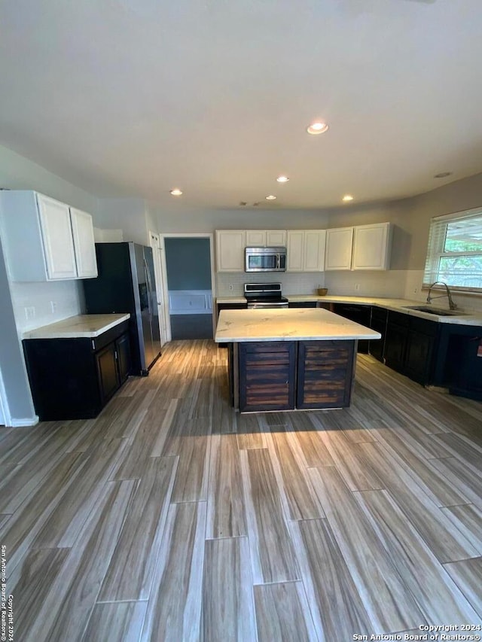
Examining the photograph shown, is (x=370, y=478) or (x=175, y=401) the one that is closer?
(x=370, y=478)

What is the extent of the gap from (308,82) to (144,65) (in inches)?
36.5

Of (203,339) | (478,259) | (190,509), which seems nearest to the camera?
(190,509)

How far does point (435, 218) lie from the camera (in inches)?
149

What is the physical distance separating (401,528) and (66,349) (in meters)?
2.97

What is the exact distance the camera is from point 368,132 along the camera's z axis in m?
2.12

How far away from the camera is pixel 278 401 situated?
107 inches

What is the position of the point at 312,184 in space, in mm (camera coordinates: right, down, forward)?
(976, -1850, 3543)

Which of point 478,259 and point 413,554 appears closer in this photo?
point 413,554

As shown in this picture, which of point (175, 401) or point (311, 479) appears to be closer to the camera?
point (311, 479)

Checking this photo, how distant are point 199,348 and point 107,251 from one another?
2.42m

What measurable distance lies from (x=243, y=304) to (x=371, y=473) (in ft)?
11.1

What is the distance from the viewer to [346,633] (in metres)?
1.09

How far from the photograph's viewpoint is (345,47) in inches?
51.3

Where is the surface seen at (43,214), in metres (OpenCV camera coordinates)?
(-1.76, -0.95, 2.33)

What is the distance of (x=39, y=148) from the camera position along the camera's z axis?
2.37 m

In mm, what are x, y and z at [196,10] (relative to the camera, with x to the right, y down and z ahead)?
(-189, -1310, 1103)

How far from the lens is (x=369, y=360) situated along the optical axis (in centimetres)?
432

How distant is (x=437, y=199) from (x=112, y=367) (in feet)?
16.2

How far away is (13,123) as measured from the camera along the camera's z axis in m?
1.96

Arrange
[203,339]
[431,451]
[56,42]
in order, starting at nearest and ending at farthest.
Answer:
[56,42] → [431,451] → [203,339]

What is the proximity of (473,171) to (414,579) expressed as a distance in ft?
13.2

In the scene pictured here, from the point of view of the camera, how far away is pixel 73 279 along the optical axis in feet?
9.91
